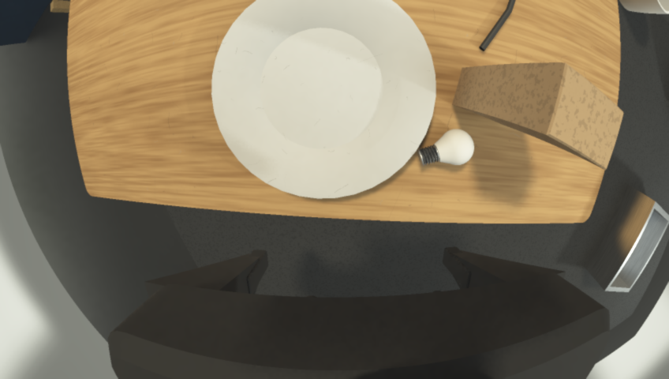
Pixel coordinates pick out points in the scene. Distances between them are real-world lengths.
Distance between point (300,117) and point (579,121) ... 15.2 cm
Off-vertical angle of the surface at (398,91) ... 63 deg
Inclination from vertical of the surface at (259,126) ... 61 deg
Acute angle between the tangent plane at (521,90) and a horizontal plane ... 90 deg
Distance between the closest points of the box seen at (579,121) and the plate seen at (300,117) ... 1.6 cm
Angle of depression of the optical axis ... 66 deg
